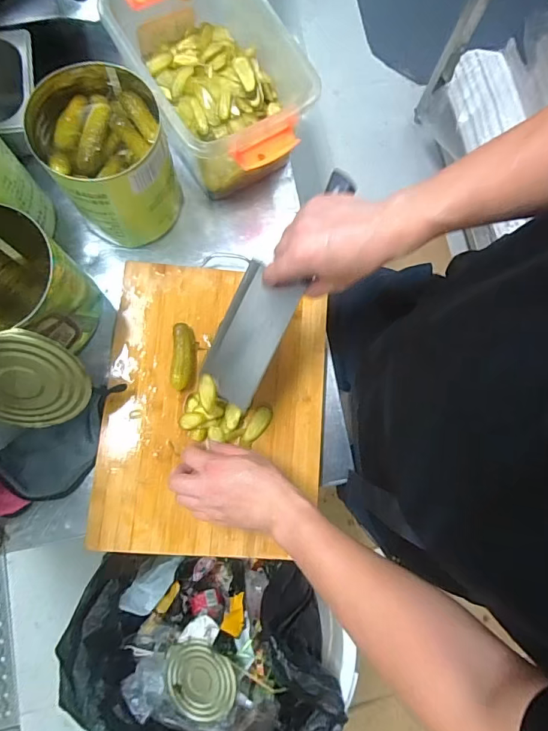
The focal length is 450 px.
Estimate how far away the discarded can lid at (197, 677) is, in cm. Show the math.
Edges: (200, 640), (200, 724)
Actual span ≈ 15.7 cm
Apparent span = 724 - 640 = 84 px
Distance = focal length × actual span / apparent span = 450 × 15.7 / 84 = 84.1 cm
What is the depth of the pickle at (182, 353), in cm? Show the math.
Edges: (186, 324), (181, 393)
Actual span ≈ 9.5 cm
Apparent span = √((186 - 181)² + (393 - 324)²) = 69 px
Distance = focal length × actual span / apparent span = 450 × 9.5 / 69 = 62.0 cm
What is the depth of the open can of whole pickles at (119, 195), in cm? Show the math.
Edges: (49, 74), (171, 230)
Actual span ≈ 26.5 cm
Apparent span = √((171 - 49)² + (230 - 74)²) = 198 px
Distance = focal length × actual span / apparent span = 450 × 26.5 / 198 = 60.2 cm
